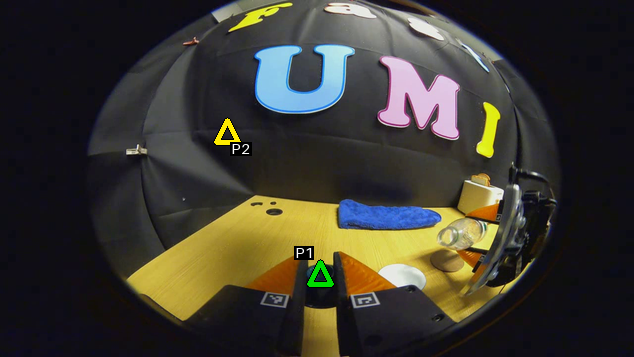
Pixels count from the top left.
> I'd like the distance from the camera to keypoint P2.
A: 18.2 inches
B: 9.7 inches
A: 18.2 inches
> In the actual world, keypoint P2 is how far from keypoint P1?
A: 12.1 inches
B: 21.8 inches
B: 21.8 inches
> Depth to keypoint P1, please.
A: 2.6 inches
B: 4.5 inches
B: 4.5 inches
